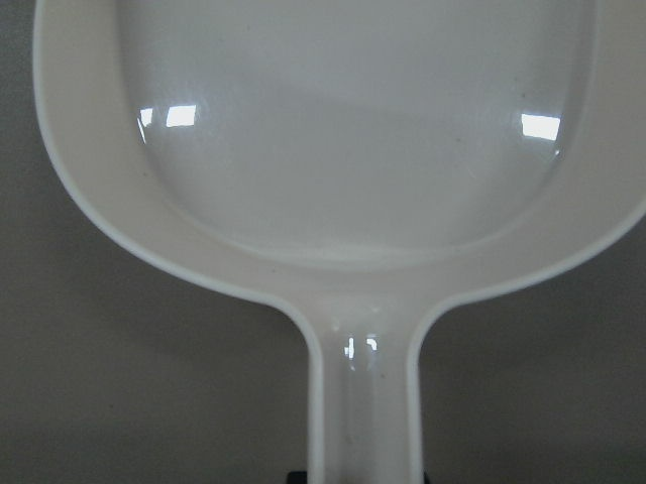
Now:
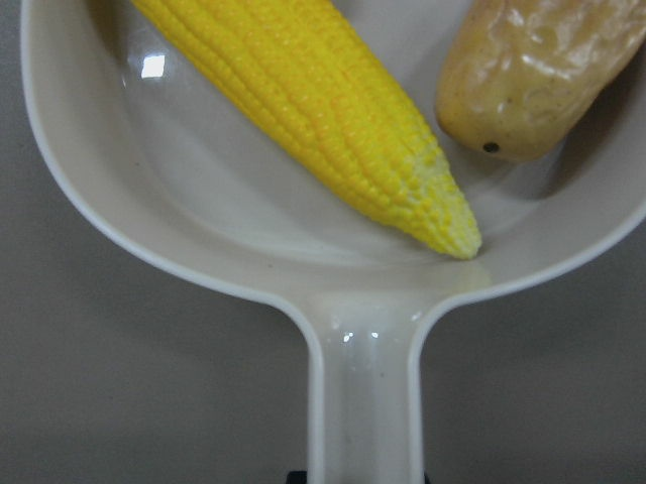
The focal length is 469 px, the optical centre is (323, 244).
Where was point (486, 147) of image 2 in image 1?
moved
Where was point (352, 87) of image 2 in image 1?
moved
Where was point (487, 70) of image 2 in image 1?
moved
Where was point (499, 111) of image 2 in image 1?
moved
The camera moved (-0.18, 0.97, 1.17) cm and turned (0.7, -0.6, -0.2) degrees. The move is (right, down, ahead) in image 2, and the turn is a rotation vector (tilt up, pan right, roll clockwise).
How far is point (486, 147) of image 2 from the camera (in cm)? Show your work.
Same point in image 1: it moved, so can't triangulate
Depth ≈ 17.0 cm
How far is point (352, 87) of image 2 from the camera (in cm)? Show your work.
Same point in image 1: it moved, so can't triangulate
Depth ≈ 16.1 cm
